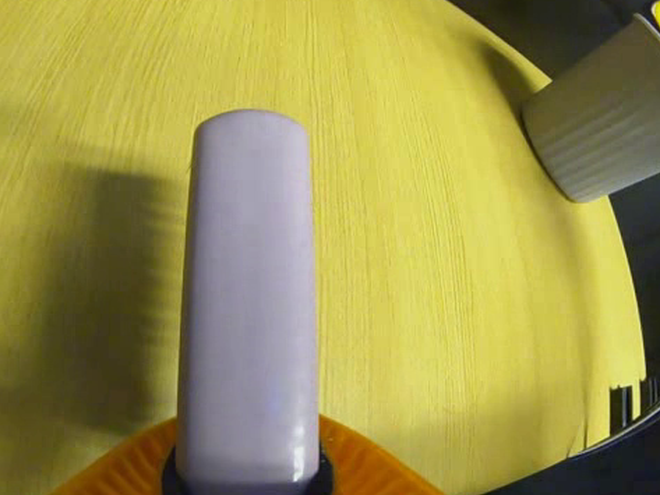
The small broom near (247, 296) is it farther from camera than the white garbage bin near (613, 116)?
No
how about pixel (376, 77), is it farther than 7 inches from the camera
Yes
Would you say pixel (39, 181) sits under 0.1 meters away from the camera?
No
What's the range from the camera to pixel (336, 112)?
297 millimeters
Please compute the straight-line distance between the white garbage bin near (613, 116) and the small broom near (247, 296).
497 millimeters
